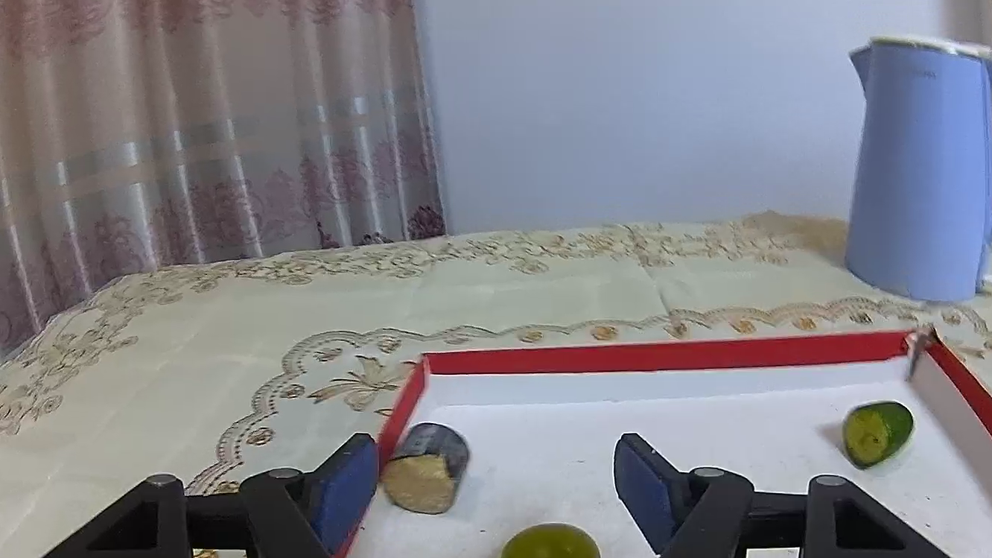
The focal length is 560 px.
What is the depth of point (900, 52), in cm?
34.0
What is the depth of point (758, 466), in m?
0.25
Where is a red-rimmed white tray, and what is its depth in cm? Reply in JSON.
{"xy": [541, 419], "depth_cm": 30.3}
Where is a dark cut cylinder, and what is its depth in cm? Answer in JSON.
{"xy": [425, 468], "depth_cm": 23.0}
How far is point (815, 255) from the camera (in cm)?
49.2
